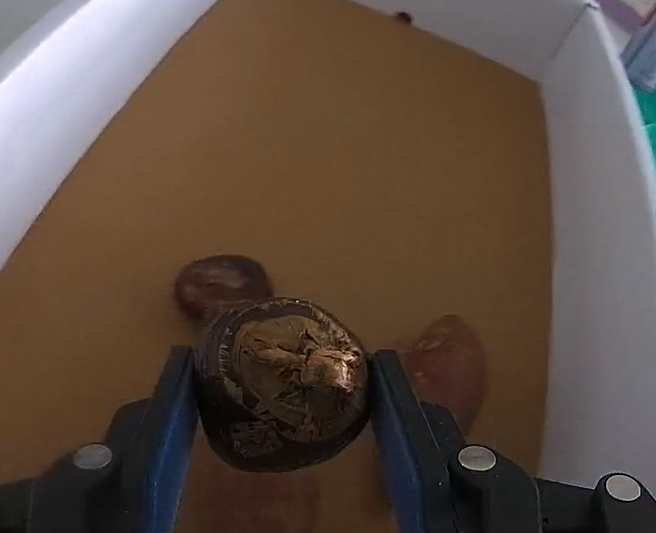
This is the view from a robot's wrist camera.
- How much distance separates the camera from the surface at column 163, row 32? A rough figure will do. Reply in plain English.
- The distance between the camera and the surface at column 163, row 32 comes out to 11 inches.
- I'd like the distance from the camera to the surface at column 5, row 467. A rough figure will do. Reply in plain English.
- The image puts the surface at column 5, row 467 at a depth of 7 inches.
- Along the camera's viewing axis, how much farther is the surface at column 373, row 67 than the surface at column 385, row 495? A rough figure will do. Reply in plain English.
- Relative to the surface at column 385, row 495, the surface at column 373, row 67 is further back by 6 inches.
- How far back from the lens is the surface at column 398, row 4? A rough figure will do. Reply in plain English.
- Measured from the camera, the surface at column 398, row 4 is 16 inches away.
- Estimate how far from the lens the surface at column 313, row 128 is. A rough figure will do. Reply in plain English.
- The surface at column 313, row 128 has a depth from the camera of 12 inches.
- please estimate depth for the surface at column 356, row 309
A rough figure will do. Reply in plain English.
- The estimated depth of the surface at column 356, row 309 from the camera is 10 inches.
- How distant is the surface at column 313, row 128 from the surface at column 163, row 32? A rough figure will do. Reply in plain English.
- The distance separating the surface at column 163, row 32 and the surface at column 313, row 128 is roughly 5 inches.
